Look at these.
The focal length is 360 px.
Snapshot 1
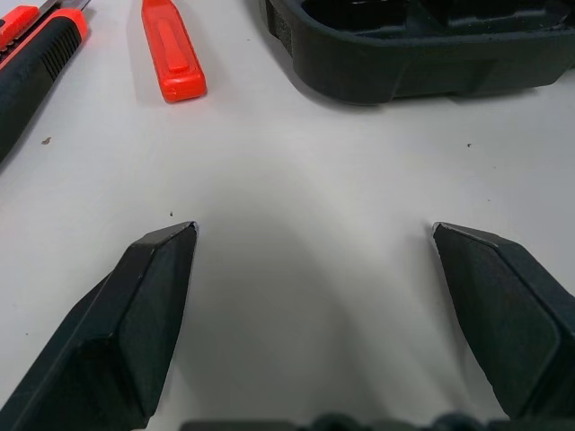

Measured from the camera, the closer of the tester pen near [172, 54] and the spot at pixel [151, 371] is the spot at pixel [151, 371].
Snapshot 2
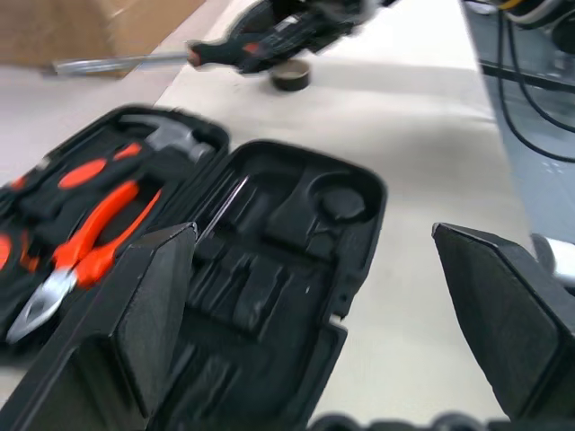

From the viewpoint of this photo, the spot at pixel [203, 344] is 21.4 cm away.
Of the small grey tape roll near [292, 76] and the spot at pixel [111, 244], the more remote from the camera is the small grey tape roll near [292, 76].
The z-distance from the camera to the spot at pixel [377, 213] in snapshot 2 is 26.9 cm.
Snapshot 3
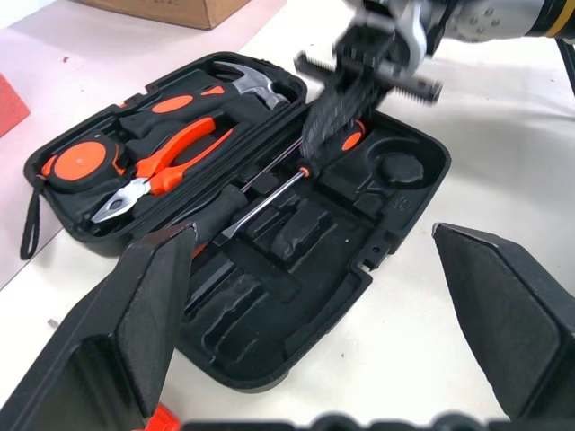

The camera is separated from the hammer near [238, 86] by 35.1 cm.
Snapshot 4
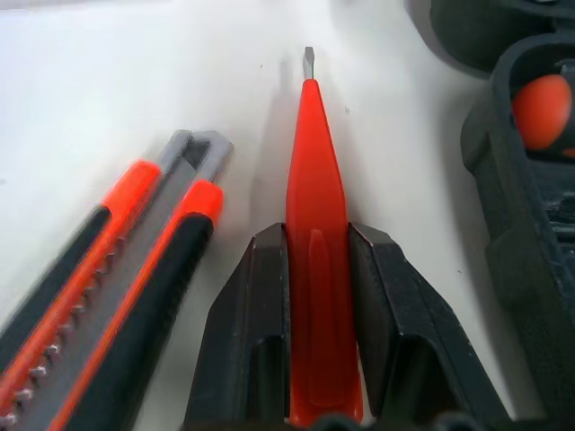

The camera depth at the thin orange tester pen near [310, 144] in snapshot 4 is 10.4 cm.
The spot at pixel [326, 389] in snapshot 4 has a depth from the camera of 7.7 cm.
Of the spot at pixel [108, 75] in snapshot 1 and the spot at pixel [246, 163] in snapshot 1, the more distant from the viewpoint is the spot at pixel [108, 75] in snapshot 1.
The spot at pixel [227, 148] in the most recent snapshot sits 11.1 cm from the camera.
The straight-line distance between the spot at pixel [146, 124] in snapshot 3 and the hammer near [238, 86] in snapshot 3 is 9.8 cm.
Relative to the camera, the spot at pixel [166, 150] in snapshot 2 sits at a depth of 31.6 cm.
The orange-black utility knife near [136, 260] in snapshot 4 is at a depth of 9.1 cm.
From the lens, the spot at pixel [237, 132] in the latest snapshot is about 11.6 cm away.
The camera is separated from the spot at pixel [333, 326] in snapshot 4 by 8.0 cm.
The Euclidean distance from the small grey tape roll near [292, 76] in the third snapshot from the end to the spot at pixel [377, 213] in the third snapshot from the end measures 22.2 cm.
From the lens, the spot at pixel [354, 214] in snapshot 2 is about 27.5 cm away.
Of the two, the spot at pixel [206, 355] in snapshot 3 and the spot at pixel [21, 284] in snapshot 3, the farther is the spot at pixel [21, 284] in snapshot 3.
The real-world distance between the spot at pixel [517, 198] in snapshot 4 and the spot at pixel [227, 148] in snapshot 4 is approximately 8.1 cm.
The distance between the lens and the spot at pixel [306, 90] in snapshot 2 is 41.8 cm.
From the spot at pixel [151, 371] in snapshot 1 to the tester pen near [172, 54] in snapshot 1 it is 12.1 cm.
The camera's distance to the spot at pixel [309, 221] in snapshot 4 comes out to 9.1 cm.
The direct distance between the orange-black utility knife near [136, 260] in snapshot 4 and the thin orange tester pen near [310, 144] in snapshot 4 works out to 5.7 cm.
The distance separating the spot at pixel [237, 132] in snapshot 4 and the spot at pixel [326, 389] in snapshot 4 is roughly 8.0 cm.
